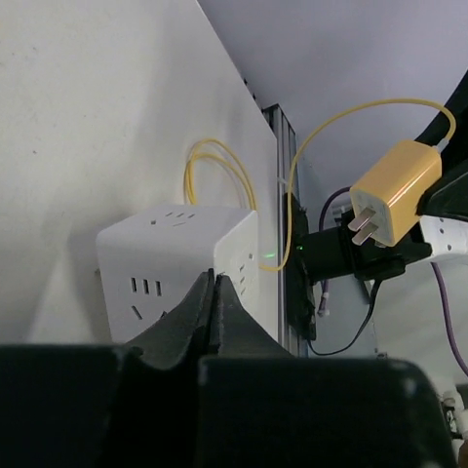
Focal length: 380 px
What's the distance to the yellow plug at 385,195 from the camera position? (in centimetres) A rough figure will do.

19

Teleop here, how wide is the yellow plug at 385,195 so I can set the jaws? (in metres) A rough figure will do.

0.04

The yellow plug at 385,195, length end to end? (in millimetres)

59

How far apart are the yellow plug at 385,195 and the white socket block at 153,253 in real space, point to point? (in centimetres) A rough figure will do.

12

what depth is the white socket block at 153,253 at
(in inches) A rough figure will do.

6

